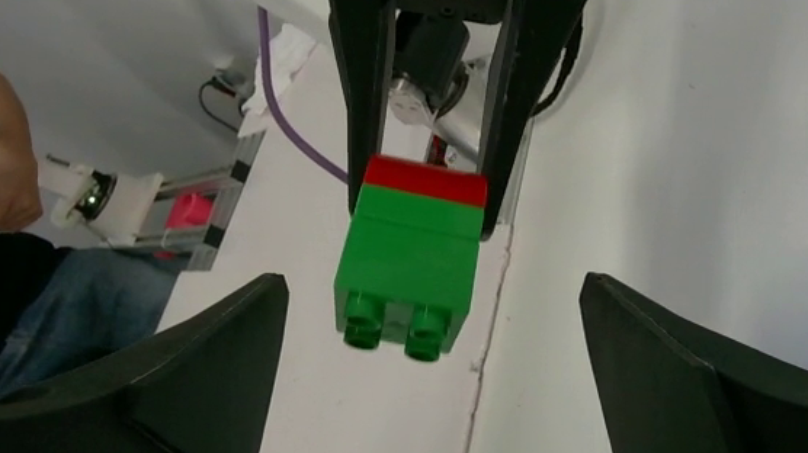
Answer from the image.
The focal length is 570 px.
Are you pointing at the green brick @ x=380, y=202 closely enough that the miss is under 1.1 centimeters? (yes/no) No.
